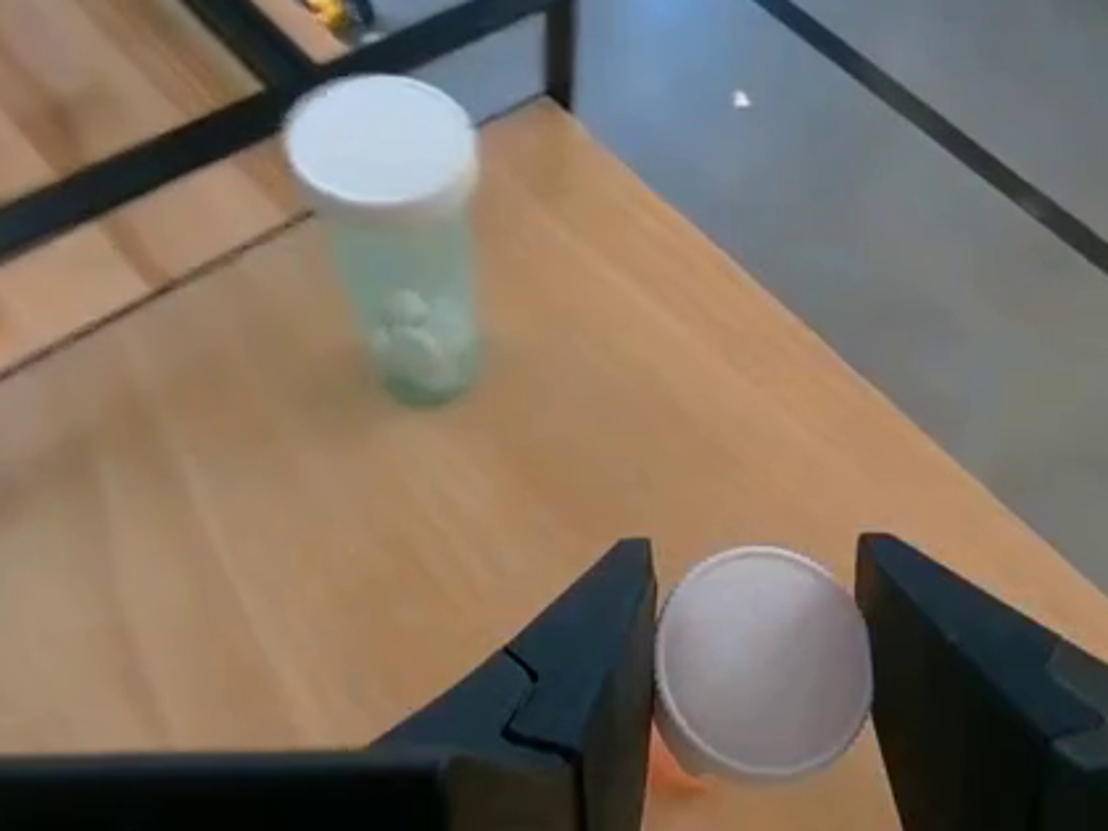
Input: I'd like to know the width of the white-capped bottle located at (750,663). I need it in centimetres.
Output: around 2.3 centimetres
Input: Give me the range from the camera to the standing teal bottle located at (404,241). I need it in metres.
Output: around 0.129 metres
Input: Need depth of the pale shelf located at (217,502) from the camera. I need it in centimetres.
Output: around 15.8 centimetres
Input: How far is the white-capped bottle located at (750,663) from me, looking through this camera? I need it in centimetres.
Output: around 9.0 centimetres
